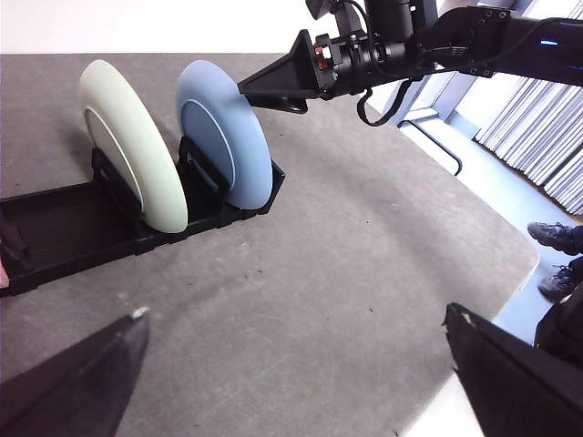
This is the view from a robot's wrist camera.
(1) What's the distance to the table at pixel (346, 274) from the camera position? Roughly is fine. Tell me briefly.
Solution: Roughly 612 mm from the viewpoint.
(2) need distance the spot at (404, 224) to the table at pixel (346, 274)
Roughly is fine. Tell me briefly.
Solution: Looks like 210 mm.
(3) If I'm looking through this camera, how far away is the spot at (532, 46)? Roughly is fine. Tell me briefly.
Solution: 367 mm from the camera.
(4) Guess how far the spot at (282, 331) is from the lens. Roughly is fine. Tell me briefly.
Solution: Estimated at 494 mm.
(5) Give me the depth of the spot at (456, 395). Roughly is fine. Tell me briefly.
Solution: Approximately 536 mm.
